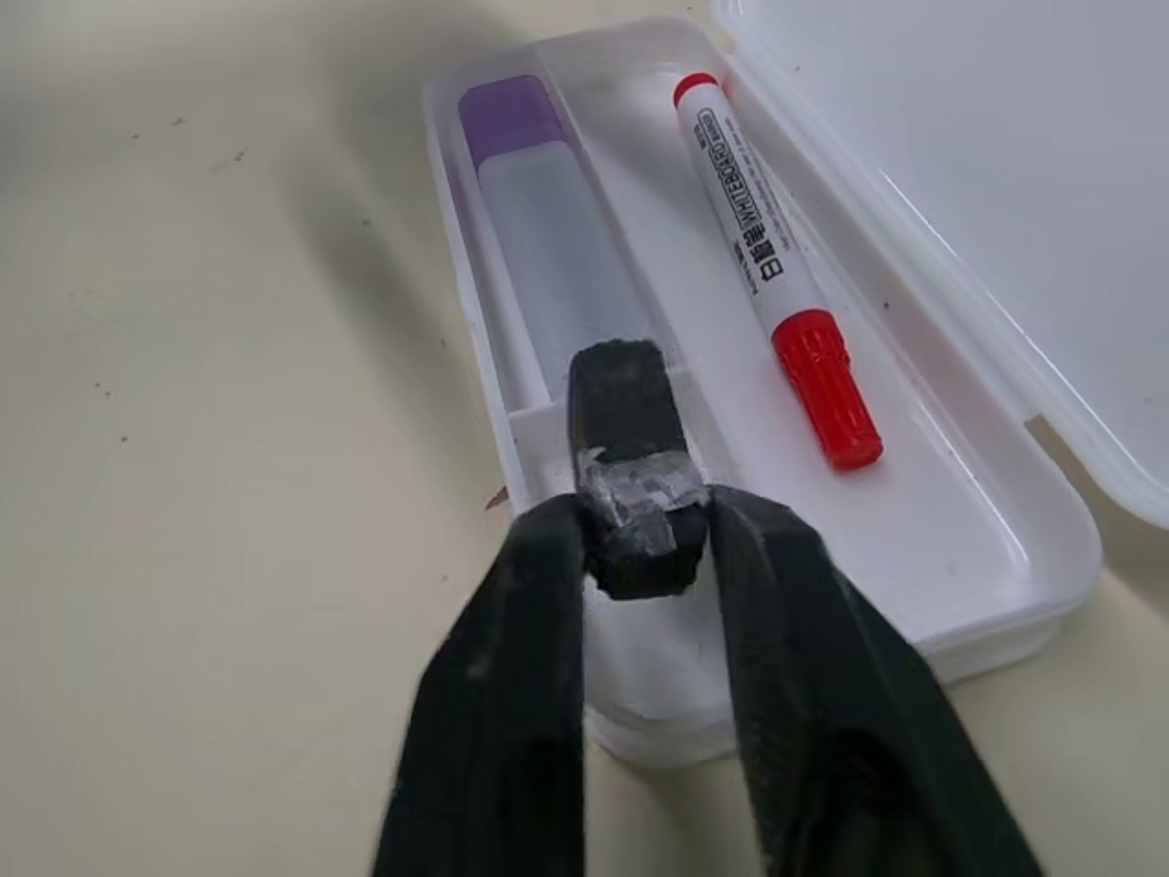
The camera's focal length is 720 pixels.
<question>To get the purple marker at 574,284 over to the slim red-capped white marker at 800,327, would it have to go right or left in the image?
[a] right
[b] left</question>
<answer>a</answer>
<question>Does the slim red-capped white marker at 800,327 span more than 29 mm in width?
[a] No
[b] Yes</question>
<answer>a</answer>
